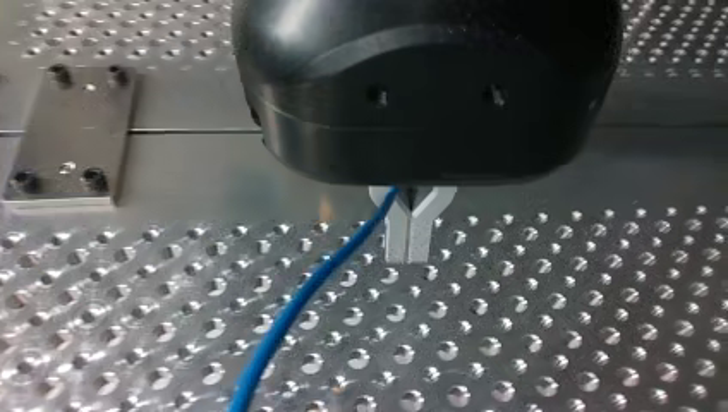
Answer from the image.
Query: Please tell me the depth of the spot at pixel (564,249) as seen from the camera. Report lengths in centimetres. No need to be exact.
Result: Roughly 27 cm.
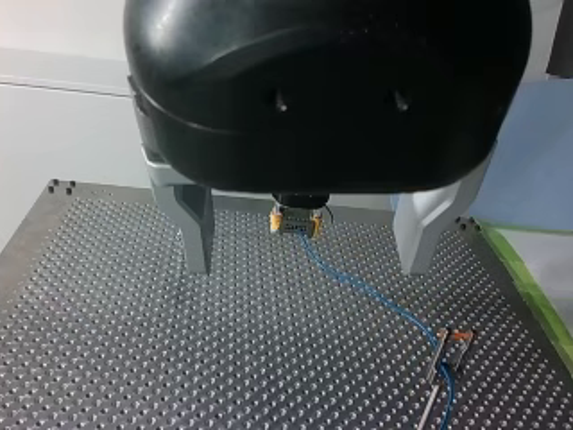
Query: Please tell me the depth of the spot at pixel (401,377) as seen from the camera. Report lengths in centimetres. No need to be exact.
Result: Roughly 68 cm.
